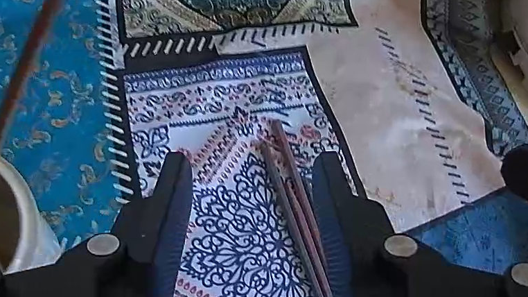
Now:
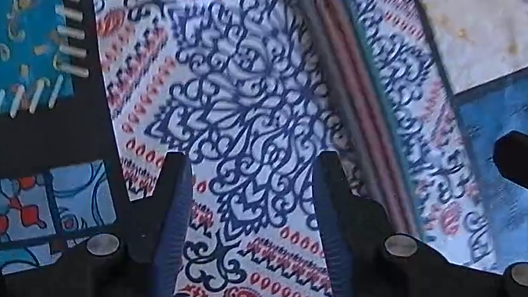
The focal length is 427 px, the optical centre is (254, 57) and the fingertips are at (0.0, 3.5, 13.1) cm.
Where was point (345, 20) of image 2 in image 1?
[304, 195]
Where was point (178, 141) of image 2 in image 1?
[197, 273]
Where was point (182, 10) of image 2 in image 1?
[199, 191]
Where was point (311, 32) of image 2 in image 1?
[282, 205]
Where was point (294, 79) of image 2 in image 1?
[271, 235]
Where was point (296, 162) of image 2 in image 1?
[271, 287]
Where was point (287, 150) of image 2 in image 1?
[266, 280]
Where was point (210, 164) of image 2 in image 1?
[217, 287]
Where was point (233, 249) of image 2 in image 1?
out of view
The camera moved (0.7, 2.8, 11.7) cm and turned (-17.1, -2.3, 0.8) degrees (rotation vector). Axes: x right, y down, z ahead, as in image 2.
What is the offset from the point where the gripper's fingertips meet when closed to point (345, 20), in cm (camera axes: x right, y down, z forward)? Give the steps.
In image 1: (304, 195)
Lens distortion: too large to triangulate
Depth by eye ≈ 20.9 cm
Right of the camera ≈ 4.6 cm
Down from the camera ≈ -1.9 cm
From the fingertips = (right, down, depth) − fingertips = (4.6, -1.9, 20.9) − (0.0, 3.5, 13.1) = (4.6, -5.4, 7.8) cm
If I closed now, would that point be between the fingertips? no
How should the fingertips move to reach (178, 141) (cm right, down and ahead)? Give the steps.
In image 1: (197, 273)
Lens distortion: too large to triangulate
Depth by eye ≈ 17.9 cm
Right of the camera = (x − centre x) × depth / focal length = (178 − 254) × 17.9 / 427 = -3.2 cm
Down from the camera = (y − centre y) × depth / focal length = (141 − 57) × 17.9 / 427 = 3.5 cm
From the fingertips = (right, down, depth) − fingertips = (-3.2, 3.5, 17.9) − (0.0, 3.5, 13.1) = (-3.2, 0.0, 4.8) cm
If I closed now, would that point be between the fingertips? no
